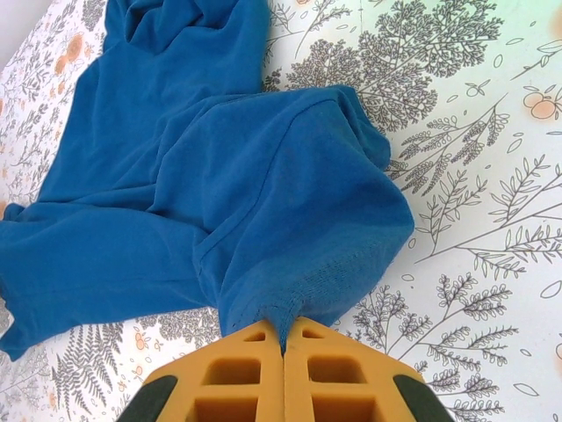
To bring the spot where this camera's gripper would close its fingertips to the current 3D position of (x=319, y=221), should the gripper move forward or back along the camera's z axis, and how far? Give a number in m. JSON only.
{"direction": "forward", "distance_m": 0.110}

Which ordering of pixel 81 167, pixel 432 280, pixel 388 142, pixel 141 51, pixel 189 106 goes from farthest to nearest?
pixel 81 167, pixel 141 51, pixel 189 106, pixel 388 142, pixel 432 280

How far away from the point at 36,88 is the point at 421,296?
62.4 centimetres

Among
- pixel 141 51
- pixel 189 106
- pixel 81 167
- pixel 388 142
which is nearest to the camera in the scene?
pixel 388 142

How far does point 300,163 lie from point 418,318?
0.374 ft

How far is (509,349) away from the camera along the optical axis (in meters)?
0.18

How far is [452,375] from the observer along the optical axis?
18.9 centimetres

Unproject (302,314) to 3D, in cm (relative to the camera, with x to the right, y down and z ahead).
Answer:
(0.6, 3.0, 10.0)

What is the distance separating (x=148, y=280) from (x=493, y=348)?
0.27 m

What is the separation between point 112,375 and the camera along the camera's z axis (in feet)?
1.15

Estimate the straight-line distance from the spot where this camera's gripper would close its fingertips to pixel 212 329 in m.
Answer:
0.21

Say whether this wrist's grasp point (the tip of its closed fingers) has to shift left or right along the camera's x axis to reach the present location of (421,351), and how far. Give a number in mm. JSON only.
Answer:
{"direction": "right", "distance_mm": 81}

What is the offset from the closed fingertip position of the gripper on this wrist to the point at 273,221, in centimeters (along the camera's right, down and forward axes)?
(-0.6, -2.7, 12.5)

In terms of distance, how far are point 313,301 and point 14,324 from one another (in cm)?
50.3

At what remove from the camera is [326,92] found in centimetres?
20.3

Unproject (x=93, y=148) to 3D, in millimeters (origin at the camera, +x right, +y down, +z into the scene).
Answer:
(-217, -71, 396)

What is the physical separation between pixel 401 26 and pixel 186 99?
0.19 m

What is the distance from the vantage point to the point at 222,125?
0.25m

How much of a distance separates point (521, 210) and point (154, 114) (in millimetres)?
320

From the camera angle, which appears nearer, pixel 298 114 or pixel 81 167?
pixel 298 114

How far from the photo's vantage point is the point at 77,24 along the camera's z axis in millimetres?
485

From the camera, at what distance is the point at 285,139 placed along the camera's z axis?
0.21 meters

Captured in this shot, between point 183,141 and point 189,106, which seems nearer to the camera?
point 183,141

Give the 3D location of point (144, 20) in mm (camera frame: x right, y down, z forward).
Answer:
(-133, -184, 333)

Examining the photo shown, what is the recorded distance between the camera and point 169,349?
31.2cm

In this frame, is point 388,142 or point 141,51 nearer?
point 388,142

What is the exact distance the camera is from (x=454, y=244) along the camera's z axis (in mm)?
196
